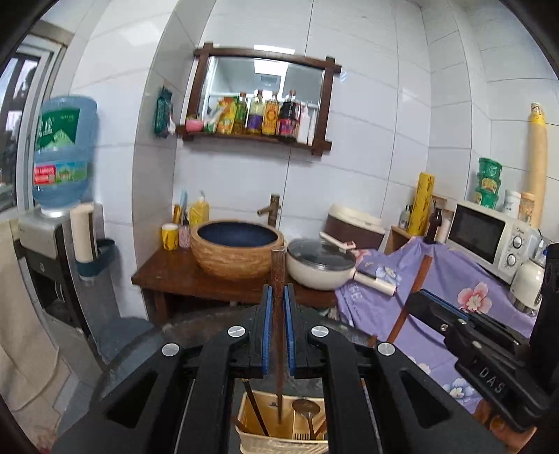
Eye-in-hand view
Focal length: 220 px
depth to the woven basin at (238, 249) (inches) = 28
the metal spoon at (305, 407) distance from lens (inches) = 9
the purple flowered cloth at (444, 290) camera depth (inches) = 27
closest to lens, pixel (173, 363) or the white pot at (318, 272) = pixel (173, 363)
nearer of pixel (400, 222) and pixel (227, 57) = pixel (227, 57)
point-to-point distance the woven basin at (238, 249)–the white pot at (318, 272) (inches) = 12
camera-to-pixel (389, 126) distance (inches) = 40
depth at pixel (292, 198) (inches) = 44
